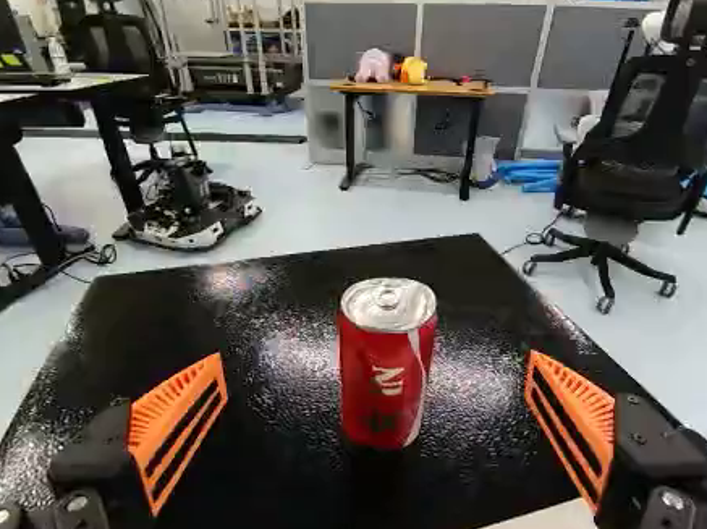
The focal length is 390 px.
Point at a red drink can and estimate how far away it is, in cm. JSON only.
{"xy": [387, 364], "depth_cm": 21.1}
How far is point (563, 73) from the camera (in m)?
2.73
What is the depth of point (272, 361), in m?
0.33
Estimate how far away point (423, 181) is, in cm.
302.5
